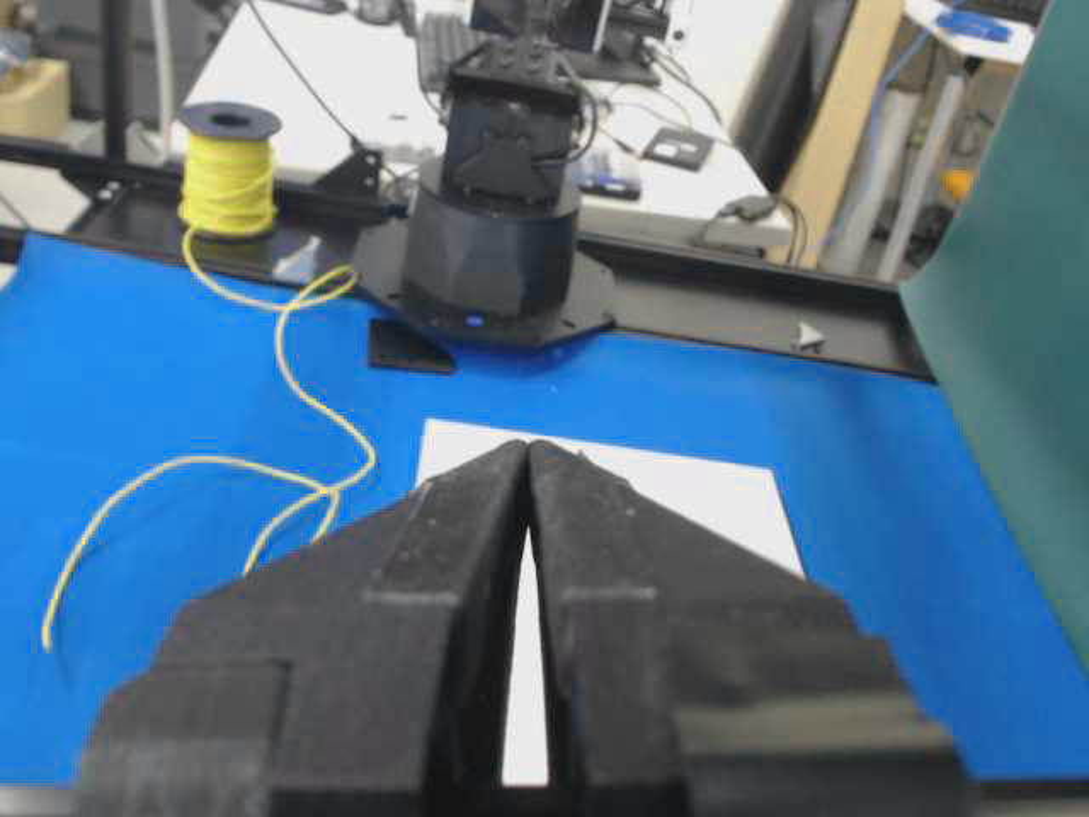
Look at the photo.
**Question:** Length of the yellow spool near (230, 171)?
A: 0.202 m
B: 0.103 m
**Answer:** B

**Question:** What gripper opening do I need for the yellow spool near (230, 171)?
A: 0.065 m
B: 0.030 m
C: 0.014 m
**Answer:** A

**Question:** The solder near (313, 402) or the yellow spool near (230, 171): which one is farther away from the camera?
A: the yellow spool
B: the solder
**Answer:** A

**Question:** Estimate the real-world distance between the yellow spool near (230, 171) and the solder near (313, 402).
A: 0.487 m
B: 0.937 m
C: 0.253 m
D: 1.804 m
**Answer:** C

